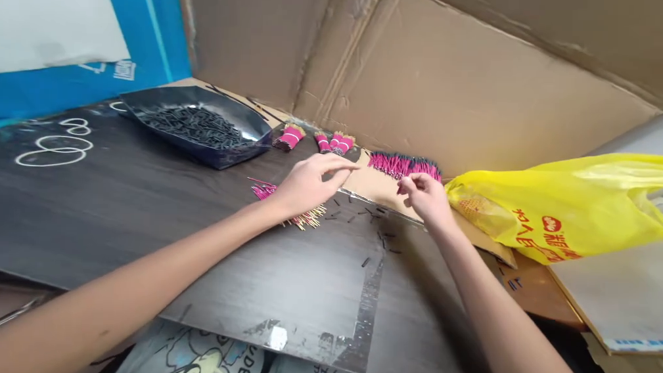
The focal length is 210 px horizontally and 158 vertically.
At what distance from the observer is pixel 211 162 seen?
13.86 inches

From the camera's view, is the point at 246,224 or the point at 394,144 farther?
the point at 394,144

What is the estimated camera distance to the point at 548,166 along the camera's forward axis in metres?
0.304

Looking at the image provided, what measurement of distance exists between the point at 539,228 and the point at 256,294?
17.86 inches

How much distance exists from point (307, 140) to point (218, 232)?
366 mm

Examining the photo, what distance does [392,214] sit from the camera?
41.1 cm

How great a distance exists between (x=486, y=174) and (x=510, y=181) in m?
0.060

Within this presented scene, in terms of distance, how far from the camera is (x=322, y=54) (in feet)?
1.393

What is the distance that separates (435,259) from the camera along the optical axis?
0.349 metres

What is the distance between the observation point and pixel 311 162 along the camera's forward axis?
0.871 feet

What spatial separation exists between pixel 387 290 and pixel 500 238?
330mm

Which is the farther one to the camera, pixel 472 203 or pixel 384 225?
pixel 472 203

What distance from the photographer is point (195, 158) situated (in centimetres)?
36.2

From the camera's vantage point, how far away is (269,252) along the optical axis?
292 mm

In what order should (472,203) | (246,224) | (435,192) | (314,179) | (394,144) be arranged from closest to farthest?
(246,224) → (314,179) → (435,192) → (472,203) → (394,144)

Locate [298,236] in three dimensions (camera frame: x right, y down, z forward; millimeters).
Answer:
(-47, 98, 321)

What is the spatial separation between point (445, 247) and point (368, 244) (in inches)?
4.69

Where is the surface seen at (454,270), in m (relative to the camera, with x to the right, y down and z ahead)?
(0.164, 0.148, 0.268)

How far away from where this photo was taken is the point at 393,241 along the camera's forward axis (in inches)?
14.23

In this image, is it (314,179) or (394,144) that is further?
(394,144)

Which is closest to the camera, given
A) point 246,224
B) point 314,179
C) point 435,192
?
point 246,224

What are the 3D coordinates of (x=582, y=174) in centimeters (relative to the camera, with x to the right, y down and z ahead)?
(34.6, -2.1, 24.6)

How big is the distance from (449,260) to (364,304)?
0.443 feet
